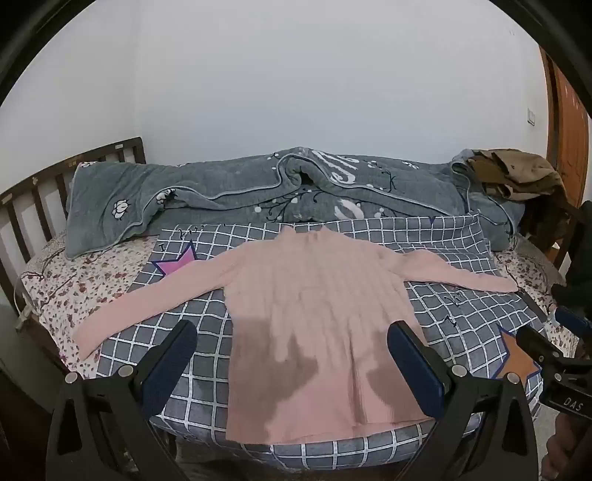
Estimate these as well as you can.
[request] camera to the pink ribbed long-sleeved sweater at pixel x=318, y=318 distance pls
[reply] 367 mm.
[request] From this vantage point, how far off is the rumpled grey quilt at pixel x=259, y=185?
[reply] 663 mm.
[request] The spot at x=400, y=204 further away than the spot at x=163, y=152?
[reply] No.
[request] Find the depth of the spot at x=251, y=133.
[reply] 923 mm.
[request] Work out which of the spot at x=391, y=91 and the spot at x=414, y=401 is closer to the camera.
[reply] The spot at x=414, y=401.
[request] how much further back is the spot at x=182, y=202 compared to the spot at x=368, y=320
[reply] 259 mm.
